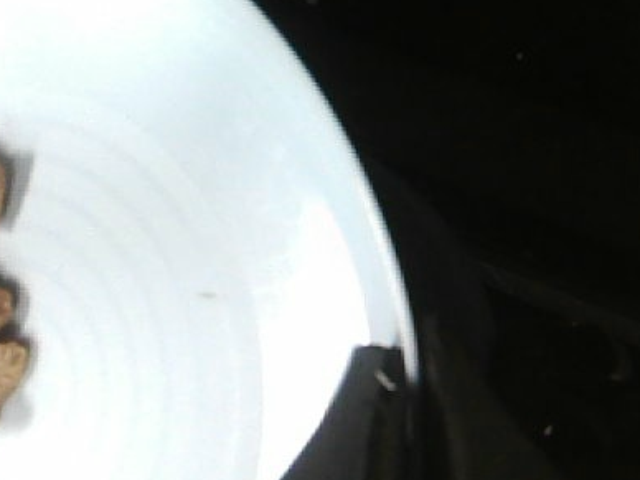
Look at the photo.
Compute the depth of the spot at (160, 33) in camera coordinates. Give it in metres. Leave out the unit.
0.136
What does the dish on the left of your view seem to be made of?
It looks like glazed ceramic or a similar smooth, glossy material, though it could be plastic.
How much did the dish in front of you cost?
I can't tell the dish's price from this photo.
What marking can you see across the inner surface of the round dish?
It has faint concentric curved rings.
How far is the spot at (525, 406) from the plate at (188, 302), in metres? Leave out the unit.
0.087
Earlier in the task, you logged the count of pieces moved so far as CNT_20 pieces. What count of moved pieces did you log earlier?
I logged CNT_20 pieces earlier.
